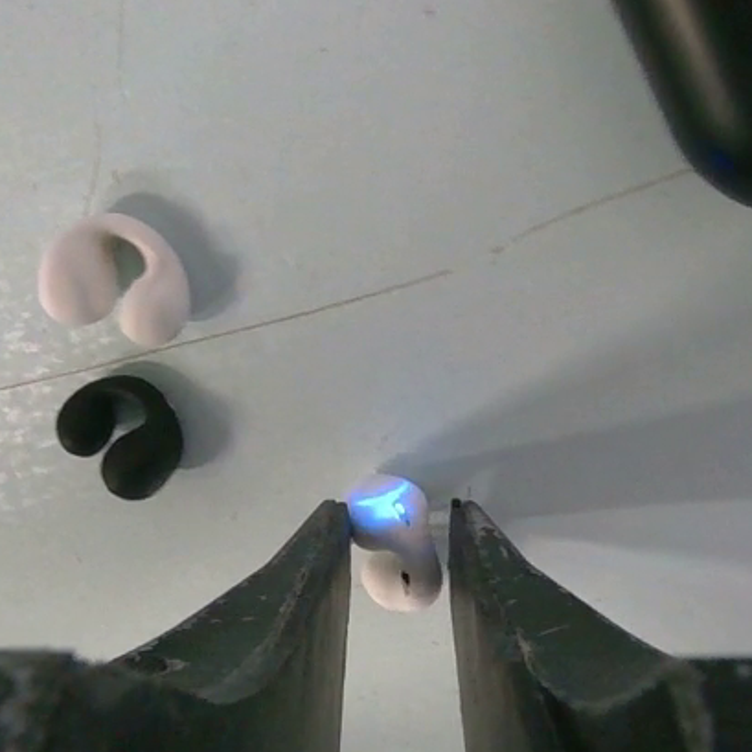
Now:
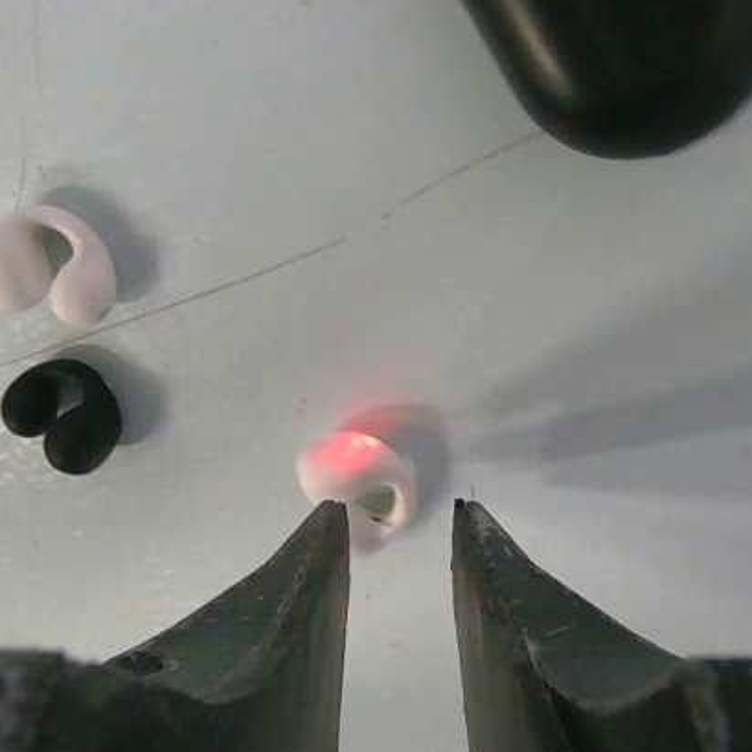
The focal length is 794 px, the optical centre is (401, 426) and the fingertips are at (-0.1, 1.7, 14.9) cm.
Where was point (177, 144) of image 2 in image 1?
[269, 156]
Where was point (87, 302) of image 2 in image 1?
[157, 321]
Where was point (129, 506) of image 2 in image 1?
[184, 533]
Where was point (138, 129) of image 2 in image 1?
[227, 137]
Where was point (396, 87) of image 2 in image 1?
[523, 109]
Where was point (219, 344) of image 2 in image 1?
[296, 372]
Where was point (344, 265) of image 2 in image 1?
[443, 299]
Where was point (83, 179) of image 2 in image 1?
[161, 187]
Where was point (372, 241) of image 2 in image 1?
[477, 276]
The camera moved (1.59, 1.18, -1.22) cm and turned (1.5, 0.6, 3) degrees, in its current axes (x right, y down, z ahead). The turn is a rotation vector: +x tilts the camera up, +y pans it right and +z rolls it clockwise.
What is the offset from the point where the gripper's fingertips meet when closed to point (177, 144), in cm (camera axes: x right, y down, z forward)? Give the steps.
In image 1: (269, 156)
Lens distortion: small
Without the rotation = (269, 156) rotated by (-1.5, -0.6, -3) degrees = (248, 186)
Disparity in x = 248 − 177 = 71 px
Pixels from centre = 248 − 401 = -153 px
Depth = (focal length × move right − pixels from centre × move ahead) / disparity = (794 × 1.59 − (-153) × (-1.22)) / 71 = (1262.46 − 186.66) / 71 = 1075.8 / 71 = 15.2 cm
Right of the camera = (x − centre x) × depth / focal length = (177 − 401) × 15.2 / 794 = -4.3 cm
Down from the camera = (y − centre y) × depth / focal length = (144 − 426) × 15.2 / 794 = -5.4 cm
Offset = (right, down, depth) − fingertips = (-4.3, -5.4, 15.2) − (-0.1, 1.7, 14.9) = (-4.2, -7.1, 0.3) cm
Between the fingers? no
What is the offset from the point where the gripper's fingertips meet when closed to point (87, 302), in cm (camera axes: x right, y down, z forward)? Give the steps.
In image 1: (157, 321)
Lens distortion: small
Without the rotation = (157, 321) rotated by (-1.5, -0.6, -3) degrees = (144, 355)
Disparity in x = 144 − 87 = 57 px
Pixels from centre = 144 − 401 = -257 px
Depth = (focal length × move right − pixels from centre × move ahead) / disparity = (794 × 1.59 − (-257) × (-1.22)) / 57 = (1262.46 − 313.54) / 57 = 948.92 / 57 = 16.6 cm
Right of the camera = (x − centre x) × depth / focal length = (87 − 401) × 16.6 / 794 = -6.6 cm
Down from the camera = (y − centre y) × depth / focal length = (302 − 426) × 16.6 / 794 = -2.6 cm
Offset = (right, down, depth) − fingertips = (-6.6, -2.6, 16.6) − (-0.1, 1.7, 14.9) = (-6.5, -4.3, 1.7) cm
Between the fingers? no
